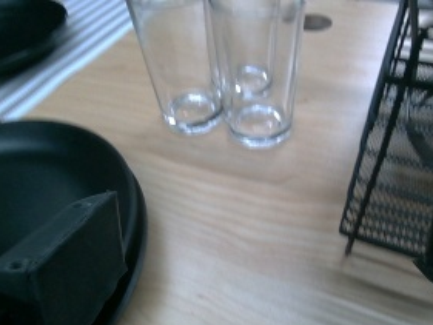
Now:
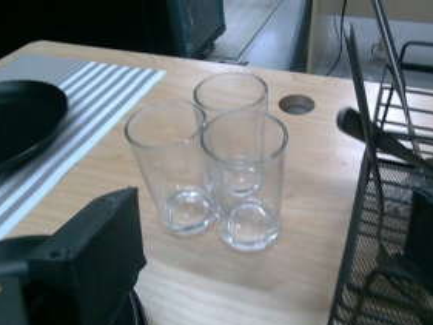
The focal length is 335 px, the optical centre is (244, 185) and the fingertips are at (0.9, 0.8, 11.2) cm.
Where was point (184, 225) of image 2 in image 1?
[188, 125]
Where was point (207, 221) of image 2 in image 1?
[213, 121]
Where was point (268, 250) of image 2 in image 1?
[279, 148]
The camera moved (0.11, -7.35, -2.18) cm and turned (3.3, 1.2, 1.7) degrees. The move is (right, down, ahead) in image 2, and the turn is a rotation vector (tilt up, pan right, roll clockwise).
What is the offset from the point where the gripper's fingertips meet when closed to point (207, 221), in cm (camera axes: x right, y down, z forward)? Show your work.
In image 1: (213, 121)
Lens distortion: small
With the camera's turn undone = (213, 121) rotated by (-3.3, -1.2, -1.7) degrees = (205, 142)
Parallax in y = 142 - 221 = -79 px
Pixels from centre = 142 - 185 = -43 px
Depth = (focal length * move down - pixels from centre * move ahead) / parallax = (335 * (-7.35) - (-43) * (-2.18)) / (-79) = (-2462.25 - 93.74) / (-79) = -2555.99 / (-79) = 32.4 cm
Right of the camera = (x - centre x) * depth / focal length = (207 - 244) * 32.4 / 335 = -3.6 cm
Down from the camera = (y - centre y) * depth / focal length = (221 - 185) * 32.4 / 335 = 3.5 cm
From the fingertips = (right, down, depth) - fingertips = (-3.6, 3.5, 32.4) - (0.9, 0.8, 11.2) = (-4.5, 2.7, 21.2) cm
If I closed now, would that point be between the fingertips? no
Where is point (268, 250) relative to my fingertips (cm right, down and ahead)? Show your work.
In image 1: (279, 148)
Lens distortion: small
With the camera's turn undone = (279, 148) rotated by (-3.3, -1.2, -1.7) degrees = (271, 167)
Parallax in y = 167 - 250 = -83 px
Pixels from centre = 167 - 185 = -18 px
Depth = (focal length * move down - pixels from centre * move ahead) / parallax = (335 * (-7.35) - (-18) * (-2.18)) / (-83) = (-2462.25 - 39.24) / (-83) = -2501.49 / (-83) = 30.1 cm
Right of the camera = (x - centre x) * depth / focal length = (268 - 244) * 30.1 / 335 = 2.2 cm
Down from the camera = (y - centre y) * depth / focal length = (250 - 185) * 30.1 / 335 = 5.8 cm
From the fingertips = (right, down, depth) - fingertips = (2.2, 5.8, 30.1) - (0.9, 0.8, 11.2) = (1.3, 5.0, 18.9) cm
If I closed now, would that point be between the fingertips? no
